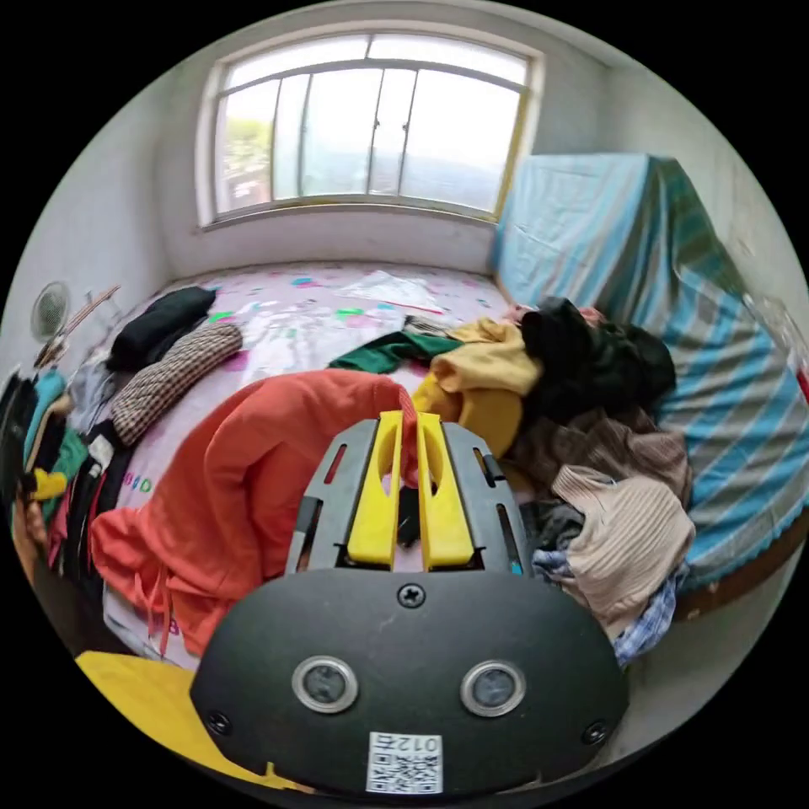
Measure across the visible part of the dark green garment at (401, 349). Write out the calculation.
Physical size ~ 50.0 cm
Opposite edges: (328, 365), (452, 339)
Size in pixels = sqrt((452 - 328)**2 + (365 - 339)**2) = 127 px
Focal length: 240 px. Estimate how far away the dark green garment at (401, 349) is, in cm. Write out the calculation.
Distance from the camera = focal length * physical size / size in pixels = 240 * 50.0 / 127 = 94.5 cm
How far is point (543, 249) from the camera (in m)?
1.07
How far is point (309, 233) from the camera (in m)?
1.67
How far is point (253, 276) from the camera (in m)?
1.58
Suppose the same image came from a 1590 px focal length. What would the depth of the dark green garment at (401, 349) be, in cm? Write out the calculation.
Distance from the camera = focal length * physical size / size in pixels = 1590 * 50.0 / 127 = 626.0 cm
